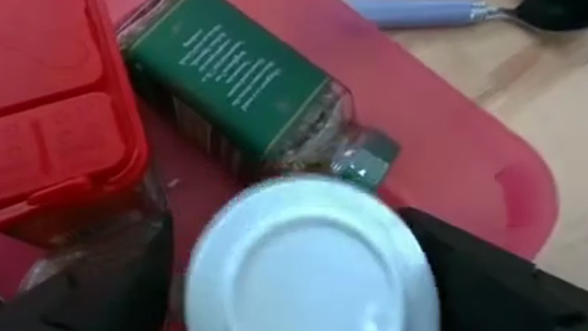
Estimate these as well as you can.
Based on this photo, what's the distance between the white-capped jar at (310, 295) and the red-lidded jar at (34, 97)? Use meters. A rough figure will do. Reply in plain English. It's about 0.08 m.
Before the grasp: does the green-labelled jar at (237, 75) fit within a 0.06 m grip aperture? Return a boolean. true
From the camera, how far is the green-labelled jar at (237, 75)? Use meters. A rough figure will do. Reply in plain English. I'd say 0.16 m.
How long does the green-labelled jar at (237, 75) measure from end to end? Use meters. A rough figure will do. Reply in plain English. I'd guess 0.11 m.
